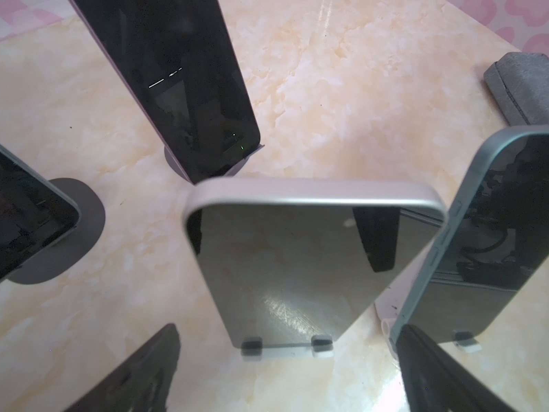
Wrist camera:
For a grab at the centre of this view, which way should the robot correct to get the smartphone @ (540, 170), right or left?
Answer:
right
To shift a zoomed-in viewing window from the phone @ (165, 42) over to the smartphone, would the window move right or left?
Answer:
right
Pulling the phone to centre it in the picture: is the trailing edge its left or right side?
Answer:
left
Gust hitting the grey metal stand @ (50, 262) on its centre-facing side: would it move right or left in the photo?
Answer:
left
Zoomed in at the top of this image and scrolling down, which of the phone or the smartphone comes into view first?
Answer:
the phone
